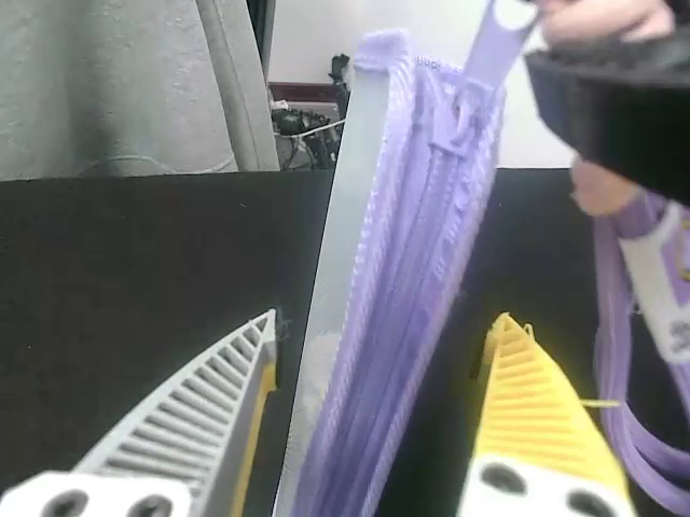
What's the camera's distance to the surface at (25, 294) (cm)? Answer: 30.9 centimetres
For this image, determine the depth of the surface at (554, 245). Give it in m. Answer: 0.396 metres
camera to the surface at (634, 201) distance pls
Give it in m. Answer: 0.091 metres
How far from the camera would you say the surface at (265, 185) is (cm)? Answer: 37.2 centimetres
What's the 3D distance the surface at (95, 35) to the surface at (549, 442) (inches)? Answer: 19.4 inches
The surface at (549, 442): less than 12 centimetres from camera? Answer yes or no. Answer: yes
